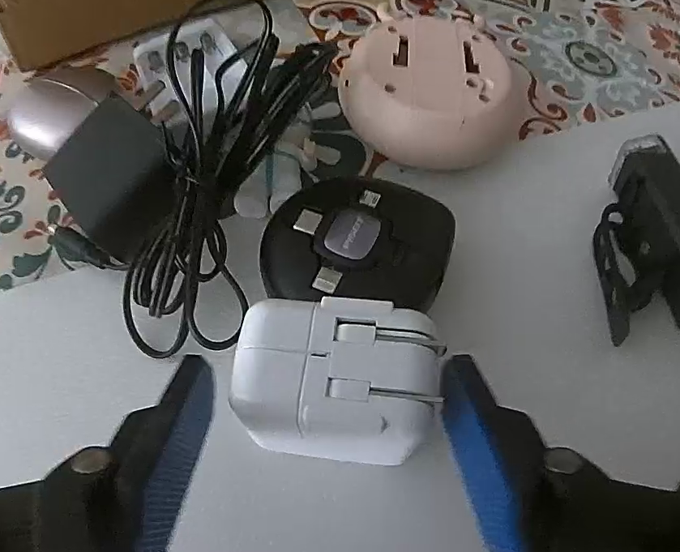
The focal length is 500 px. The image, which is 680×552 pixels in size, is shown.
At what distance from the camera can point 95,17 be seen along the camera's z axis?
213 mm

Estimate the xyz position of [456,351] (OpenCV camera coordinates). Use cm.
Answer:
(3.5, 2.3, 14.8)

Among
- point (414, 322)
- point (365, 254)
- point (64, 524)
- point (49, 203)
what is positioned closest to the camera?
point (64, 524)

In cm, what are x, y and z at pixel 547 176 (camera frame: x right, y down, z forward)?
(8.3, -3.9, 18.4)

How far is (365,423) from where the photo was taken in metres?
0.095

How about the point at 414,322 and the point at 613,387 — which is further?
the point at 613,387

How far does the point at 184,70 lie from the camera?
207 mm

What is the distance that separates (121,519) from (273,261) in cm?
8.5

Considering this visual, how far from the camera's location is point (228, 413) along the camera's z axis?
5.47 inches

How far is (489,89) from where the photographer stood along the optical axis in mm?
162

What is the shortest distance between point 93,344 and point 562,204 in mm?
175

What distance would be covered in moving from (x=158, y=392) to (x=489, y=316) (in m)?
0.105

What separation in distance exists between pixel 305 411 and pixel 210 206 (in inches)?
2.79

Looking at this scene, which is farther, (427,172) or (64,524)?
(427,172)

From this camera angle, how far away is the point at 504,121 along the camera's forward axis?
0.163 m

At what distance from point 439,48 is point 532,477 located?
0.152 meters

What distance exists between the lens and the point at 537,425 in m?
0.135

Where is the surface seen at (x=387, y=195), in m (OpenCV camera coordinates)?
(0.014, -0.024, 0.147)

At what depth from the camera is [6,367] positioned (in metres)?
0.143

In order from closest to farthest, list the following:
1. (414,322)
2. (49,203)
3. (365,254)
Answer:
(414,322) → (365,254) → (49,203)

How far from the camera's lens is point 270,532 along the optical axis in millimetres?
122

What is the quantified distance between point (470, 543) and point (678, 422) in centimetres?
8.0

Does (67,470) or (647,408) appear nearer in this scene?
(67,470)
